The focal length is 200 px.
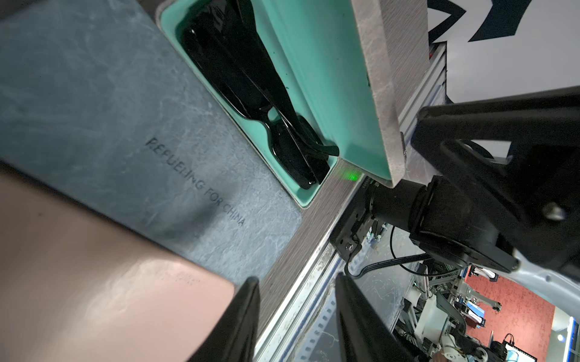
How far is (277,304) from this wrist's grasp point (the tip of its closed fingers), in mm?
152

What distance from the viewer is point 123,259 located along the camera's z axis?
0.295ft

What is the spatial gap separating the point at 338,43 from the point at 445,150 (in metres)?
0.073

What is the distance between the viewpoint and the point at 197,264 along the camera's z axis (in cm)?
11.5

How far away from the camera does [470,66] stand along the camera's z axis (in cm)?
38.6

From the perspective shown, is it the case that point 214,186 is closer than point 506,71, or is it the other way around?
point 214,186

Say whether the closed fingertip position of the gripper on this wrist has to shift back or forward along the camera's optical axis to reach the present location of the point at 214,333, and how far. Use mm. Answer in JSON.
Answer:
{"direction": "back", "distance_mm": 34}

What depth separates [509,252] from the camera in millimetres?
182

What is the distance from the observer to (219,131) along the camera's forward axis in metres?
0.103

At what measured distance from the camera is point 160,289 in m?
0.103

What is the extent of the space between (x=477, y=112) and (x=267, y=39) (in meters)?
0.121

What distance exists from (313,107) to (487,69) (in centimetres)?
41.8

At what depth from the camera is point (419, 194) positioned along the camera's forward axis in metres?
0.244

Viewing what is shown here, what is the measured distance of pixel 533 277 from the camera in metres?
0.181

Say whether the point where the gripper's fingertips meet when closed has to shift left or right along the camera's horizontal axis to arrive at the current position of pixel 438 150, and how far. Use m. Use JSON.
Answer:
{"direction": "right", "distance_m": 0.070}

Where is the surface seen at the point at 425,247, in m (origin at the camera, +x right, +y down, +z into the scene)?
(0.143, 0.075, 0.222)

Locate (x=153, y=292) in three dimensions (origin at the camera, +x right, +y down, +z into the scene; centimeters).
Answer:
(-7.1, 5.5, 10.1)

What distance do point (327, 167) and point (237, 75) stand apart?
10.9cm

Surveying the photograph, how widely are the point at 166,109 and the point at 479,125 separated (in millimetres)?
131

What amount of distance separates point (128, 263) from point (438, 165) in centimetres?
15.4

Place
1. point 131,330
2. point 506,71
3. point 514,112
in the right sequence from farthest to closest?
point 506,71, point 131,330, point 514,112

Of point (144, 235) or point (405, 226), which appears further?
point (405, 226)

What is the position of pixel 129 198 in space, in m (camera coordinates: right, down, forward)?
(-0.069, 0.009, 0.084)

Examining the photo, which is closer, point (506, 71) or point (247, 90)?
point (247, 90)

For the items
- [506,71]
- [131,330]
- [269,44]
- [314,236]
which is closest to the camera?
[131,330]

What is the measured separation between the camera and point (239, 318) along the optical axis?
0.067m

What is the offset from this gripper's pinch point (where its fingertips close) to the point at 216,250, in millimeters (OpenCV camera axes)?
(-45, -9, 22)
